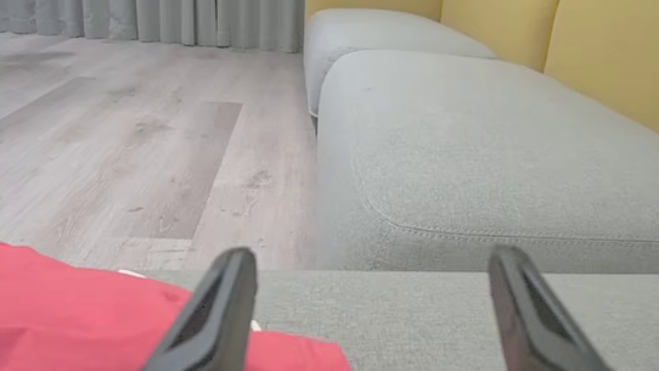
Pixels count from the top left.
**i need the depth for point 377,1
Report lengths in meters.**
2.752 meters.

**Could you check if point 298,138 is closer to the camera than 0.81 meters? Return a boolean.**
False

